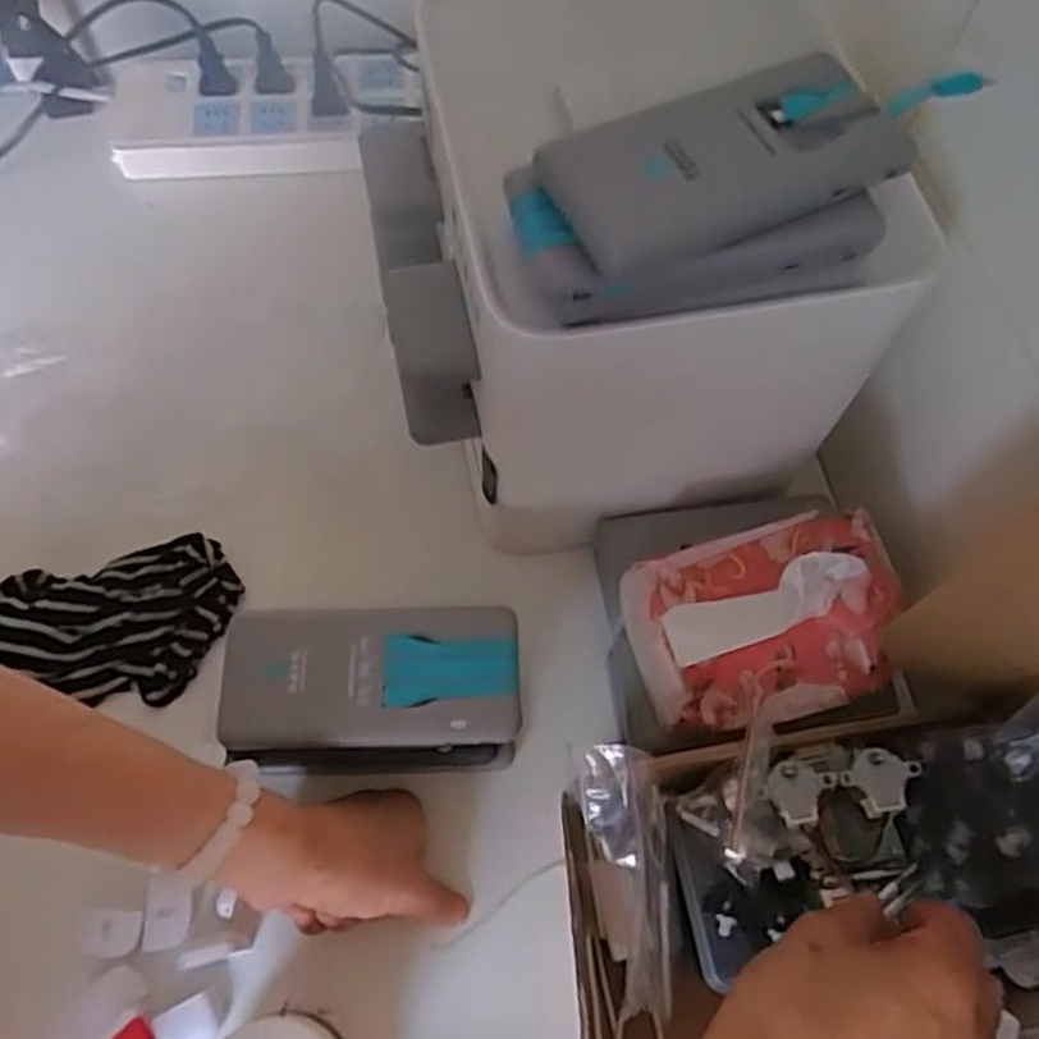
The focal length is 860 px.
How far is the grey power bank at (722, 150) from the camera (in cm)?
33.9
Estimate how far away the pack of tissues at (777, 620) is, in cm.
43.2
